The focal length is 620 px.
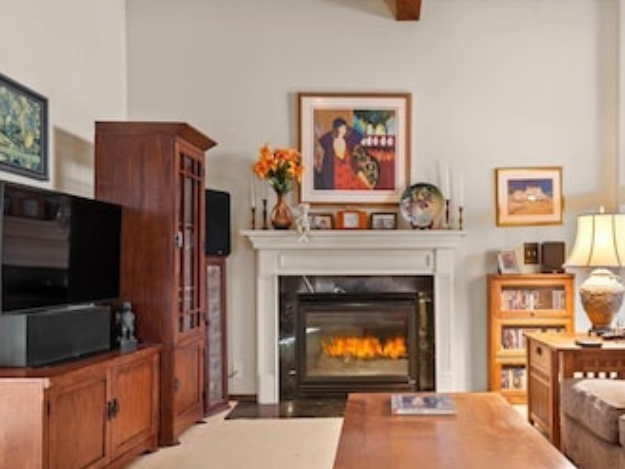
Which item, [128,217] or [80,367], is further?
[128,217]

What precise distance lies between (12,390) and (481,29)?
4.26 m

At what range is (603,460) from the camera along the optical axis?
8.68 feet

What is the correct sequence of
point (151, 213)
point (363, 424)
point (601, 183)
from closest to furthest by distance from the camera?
point (363, 424) < point (151, 213) < point (601, 183)

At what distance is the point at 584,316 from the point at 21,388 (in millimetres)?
4039

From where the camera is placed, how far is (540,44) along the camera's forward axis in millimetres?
5026

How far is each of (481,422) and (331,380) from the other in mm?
2635

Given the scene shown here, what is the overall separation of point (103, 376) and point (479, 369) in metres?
3.02

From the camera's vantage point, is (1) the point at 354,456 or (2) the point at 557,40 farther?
(2) the point at 557,40

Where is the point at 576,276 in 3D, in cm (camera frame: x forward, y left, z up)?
(484, -214, -34)

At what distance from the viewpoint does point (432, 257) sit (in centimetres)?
494

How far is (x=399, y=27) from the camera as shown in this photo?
5.14m

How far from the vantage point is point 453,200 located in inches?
198

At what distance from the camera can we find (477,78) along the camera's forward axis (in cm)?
507

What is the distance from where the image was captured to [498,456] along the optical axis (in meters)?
1.97

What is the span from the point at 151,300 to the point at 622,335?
2873 mm

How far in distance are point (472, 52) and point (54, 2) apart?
3.05m

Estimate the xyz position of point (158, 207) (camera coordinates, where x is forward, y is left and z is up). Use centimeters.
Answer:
(390, 91, 15)

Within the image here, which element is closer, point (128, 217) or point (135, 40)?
point (128, 217)

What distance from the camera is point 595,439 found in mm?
2755

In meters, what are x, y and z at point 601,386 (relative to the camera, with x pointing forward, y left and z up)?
(2.87, -1.40, -0.74)

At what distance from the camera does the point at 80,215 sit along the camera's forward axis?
3.42m

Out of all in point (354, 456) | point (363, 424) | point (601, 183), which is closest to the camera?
point (354, 456)
